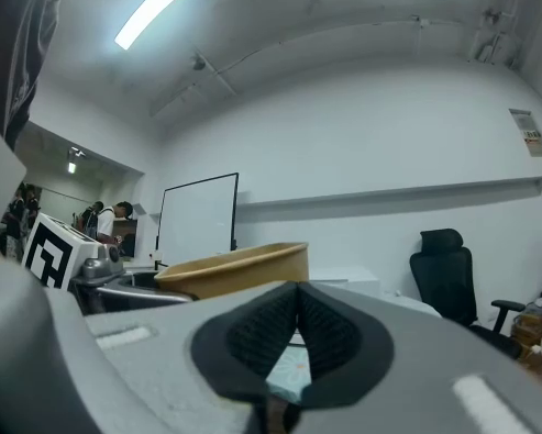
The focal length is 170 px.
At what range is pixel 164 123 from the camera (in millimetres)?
2534

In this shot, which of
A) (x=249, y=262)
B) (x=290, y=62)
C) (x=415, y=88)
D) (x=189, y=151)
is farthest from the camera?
(x=189, y=151)

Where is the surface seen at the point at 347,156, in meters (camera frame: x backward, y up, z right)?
(-1.159, 0.476, 0.602)

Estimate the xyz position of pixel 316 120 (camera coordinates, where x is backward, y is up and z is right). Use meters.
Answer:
(-1.336, 0.896, 0.400)

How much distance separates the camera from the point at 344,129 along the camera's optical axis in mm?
1197

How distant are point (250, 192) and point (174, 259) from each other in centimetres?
109.5

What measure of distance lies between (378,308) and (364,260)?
127.4 centimetres

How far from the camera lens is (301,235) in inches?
54.79

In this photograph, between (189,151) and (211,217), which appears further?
(189,151)

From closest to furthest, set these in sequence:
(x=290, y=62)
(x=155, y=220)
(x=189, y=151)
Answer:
1. (x=290, y=62)
2. (x=189, y=151)
3. (x=155, y=220)

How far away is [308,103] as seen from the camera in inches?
55.24

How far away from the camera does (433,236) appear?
813 mm

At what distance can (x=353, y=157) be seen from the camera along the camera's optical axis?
1138 millimetres

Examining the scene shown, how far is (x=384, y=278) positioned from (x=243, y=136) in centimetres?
190.7

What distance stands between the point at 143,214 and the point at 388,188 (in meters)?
3.333

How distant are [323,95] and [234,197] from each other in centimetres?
133.1

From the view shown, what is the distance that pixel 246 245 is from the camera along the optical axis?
1.642m

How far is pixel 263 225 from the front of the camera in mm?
1580

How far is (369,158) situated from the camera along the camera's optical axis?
3.521ft

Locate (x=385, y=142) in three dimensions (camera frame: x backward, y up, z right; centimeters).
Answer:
(-102.5, 58.0, 88.7)

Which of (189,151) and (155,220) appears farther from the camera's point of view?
(155,220)

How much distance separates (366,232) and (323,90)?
145.2 centimetres
